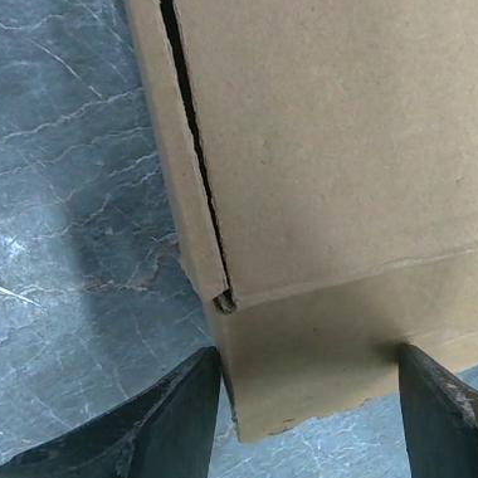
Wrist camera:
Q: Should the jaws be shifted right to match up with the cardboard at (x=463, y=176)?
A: Yes
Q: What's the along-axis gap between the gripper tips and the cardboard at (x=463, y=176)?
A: Still 0.029 m.
